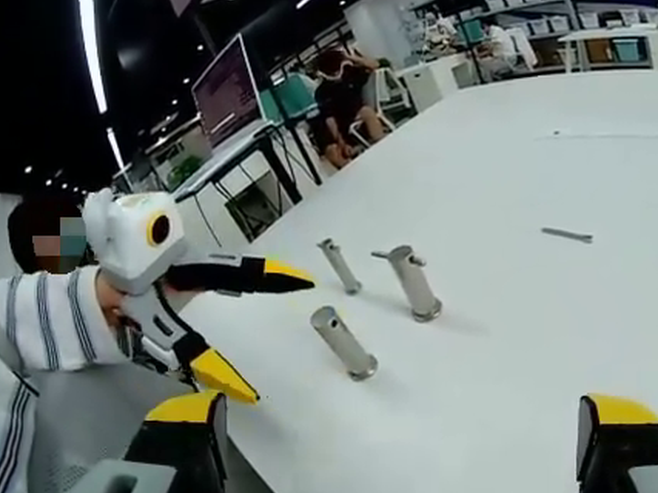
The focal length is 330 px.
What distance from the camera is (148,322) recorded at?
21.4 centimetres

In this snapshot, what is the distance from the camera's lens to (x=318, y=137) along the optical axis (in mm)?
2352

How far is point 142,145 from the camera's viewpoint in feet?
15.177

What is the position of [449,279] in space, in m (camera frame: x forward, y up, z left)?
(0.280, -0.030, -0.108)

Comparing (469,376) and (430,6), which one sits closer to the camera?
(469,376)

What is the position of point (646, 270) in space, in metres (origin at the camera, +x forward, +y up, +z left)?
(0.160, -0.017, -0.238)

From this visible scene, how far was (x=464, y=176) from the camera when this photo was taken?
435mm

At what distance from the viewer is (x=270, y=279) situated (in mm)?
288

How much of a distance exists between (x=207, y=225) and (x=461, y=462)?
2.016 m

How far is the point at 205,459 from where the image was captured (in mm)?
99

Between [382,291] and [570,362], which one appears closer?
[570,362]

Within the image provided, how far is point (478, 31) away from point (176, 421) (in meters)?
4.042

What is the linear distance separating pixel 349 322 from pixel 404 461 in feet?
0.501

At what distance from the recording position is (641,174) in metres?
0.234

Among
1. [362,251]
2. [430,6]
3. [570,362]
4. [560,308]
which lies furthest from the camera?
[430,6]

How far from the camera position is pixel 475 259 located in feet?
0.929

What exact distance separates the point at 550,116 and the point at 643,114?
7.46 inches
